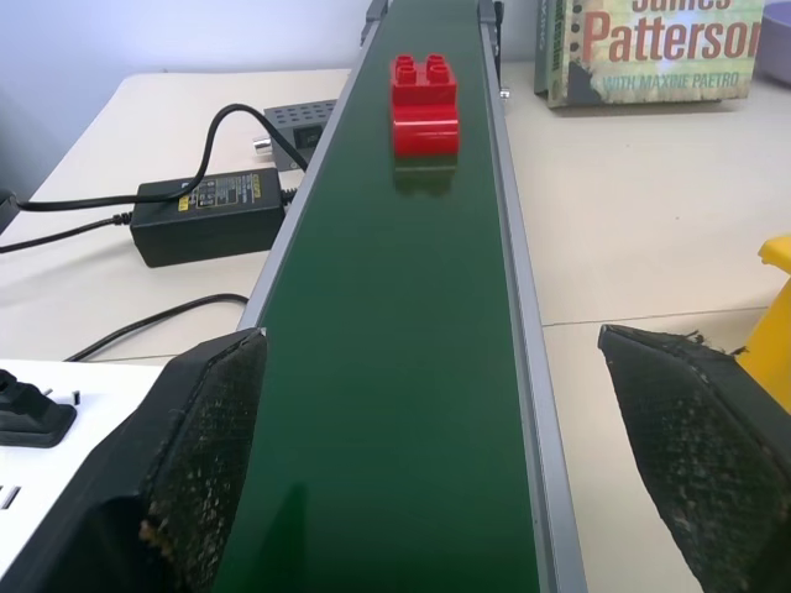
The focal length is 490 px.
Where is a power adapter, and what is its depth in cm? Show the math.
Position in the image: (231, 215)
Endpoints: (131, 229), (283, 206)
Size in pixels = sqrt((283 - 131)**2 + (229 - 206)**2) = 154 px
Real size ~ 9.0 cm
Depth = focal length * real size / size in pixels = 490 * 9.0 / 154 = 28.6 cm
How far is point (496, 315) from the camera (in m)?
0.154
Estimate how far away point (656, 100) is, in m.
0.436
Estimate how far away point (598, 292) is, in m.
0.278
